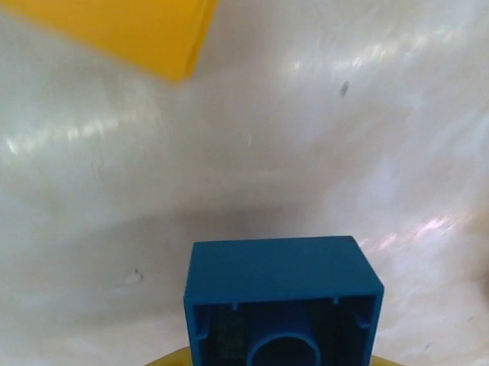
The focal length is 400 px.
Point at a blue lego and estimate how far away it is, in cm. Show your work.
Pixel: (282, 311)
Edge pixels: (192, 351), (370, 351)
Size in pixels = 370 − 192 = 178 px
True size ≈ 3.0 cm
Distance from the camera = focal length × true size ÷ size in pixels = 400 × 3.0 ÷ 178 = 6.7 cm
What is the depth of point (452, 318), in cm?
12.5
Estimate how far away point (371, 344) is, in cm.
6.7
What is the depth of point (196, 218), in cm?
10.1
